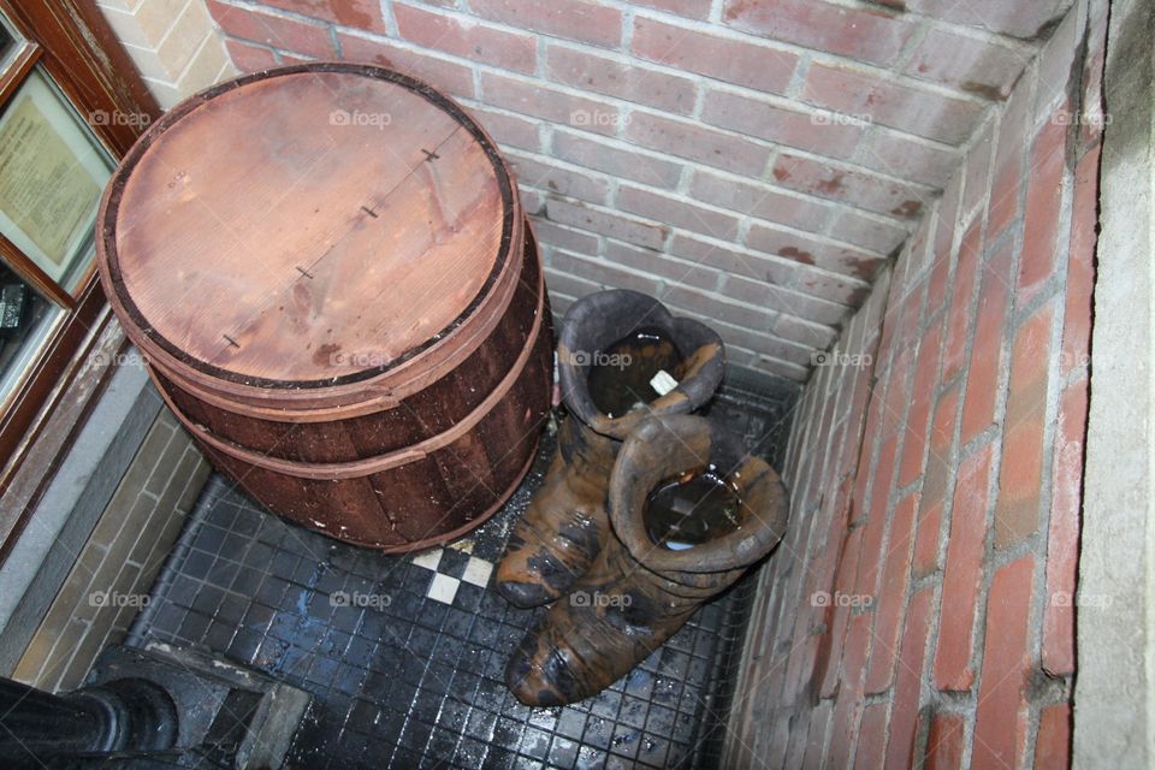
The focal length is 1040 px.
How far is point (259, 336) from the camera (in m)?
0.92
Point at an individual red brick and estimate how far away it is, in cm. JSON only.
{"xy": [1065, 531], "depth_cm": 63.8}
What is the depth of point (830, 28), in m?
0.95
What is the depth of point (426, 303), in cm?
93.5
